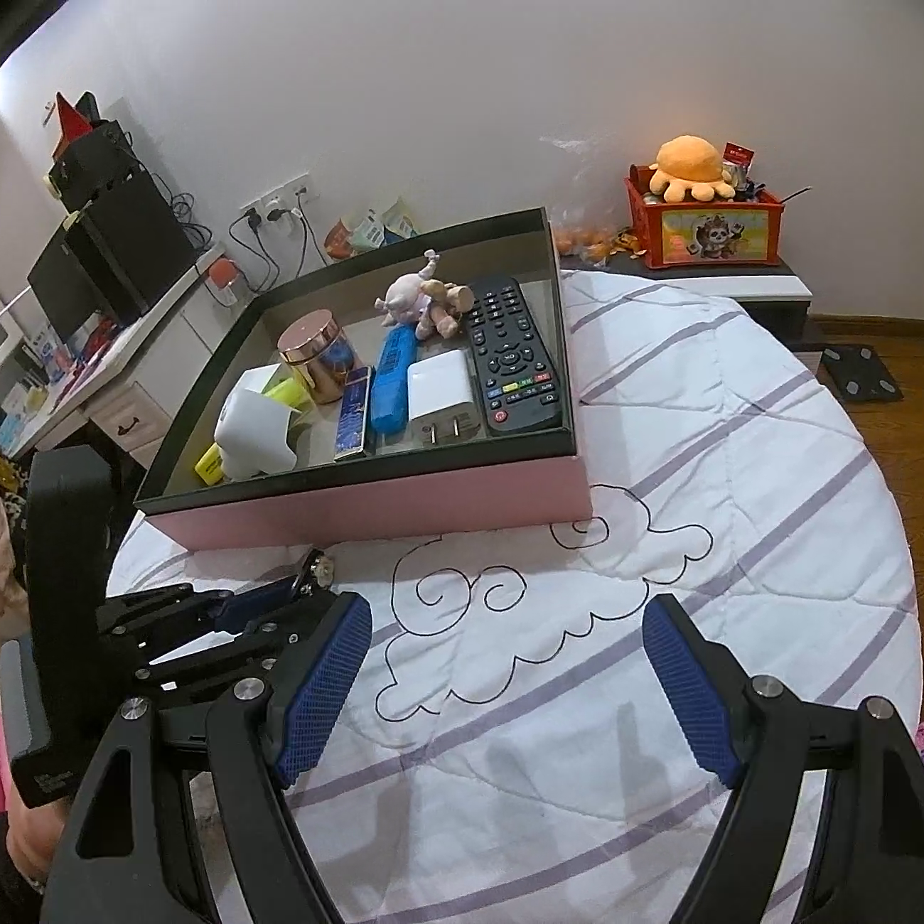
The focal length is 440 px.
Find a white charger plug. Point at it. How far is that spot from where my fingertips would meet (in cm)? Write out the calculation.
Where the fingertips would meet: at (508, 608), depth: about 12.9 cm
White charger plug: at (439, 383), depth: about 23.8 cm
Forward = object depth - fingertip depth = 23.8 - 12.9 = 10.9 cm
Right of the fingertips: about -3.7 cm
Down from the fingertips: about -9.4 cm
Straight-line distance = sqrt(forward^2 + right^2 + down^2) = sqrt(10.9^2 + (-3.7)^2 + (-9.4)^2) = 14.9 cm
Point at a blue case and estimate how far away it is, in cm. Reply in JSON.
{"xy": [399, 351], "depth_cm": 27.8}
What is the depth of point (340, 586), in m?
0.21
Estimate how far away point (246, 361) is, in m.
0.33
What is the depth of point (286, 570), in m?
0.22
